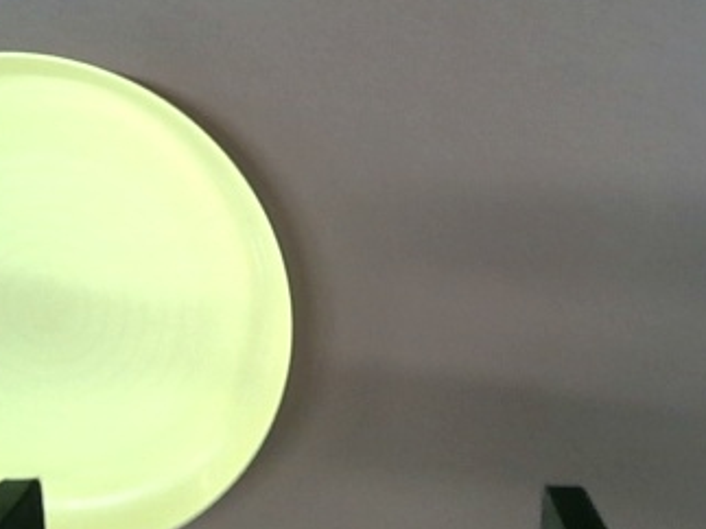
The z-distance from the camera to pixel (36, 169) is 29.8 centimetres.
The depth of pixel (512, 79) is 29.4 centimetres.
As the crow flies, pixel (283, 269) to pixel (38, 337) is 9.7 centimetres.
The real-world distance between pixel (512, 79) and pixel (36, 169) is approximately 17.1 centimetres.
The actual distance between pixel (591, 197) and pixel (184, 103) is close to 14.9 centimetres.
